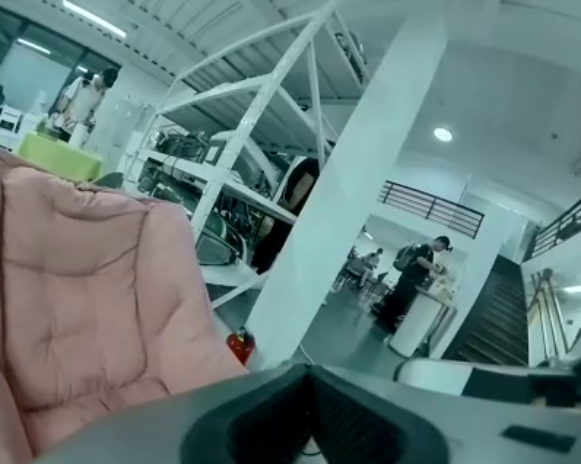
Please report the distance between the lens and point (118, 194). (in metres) 0.549 m
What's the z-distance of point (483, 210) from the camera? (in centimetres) 489.0 cm
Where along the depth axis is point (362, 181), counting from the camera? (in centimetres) 106.0 cm
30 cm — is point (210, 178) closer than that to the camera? nope
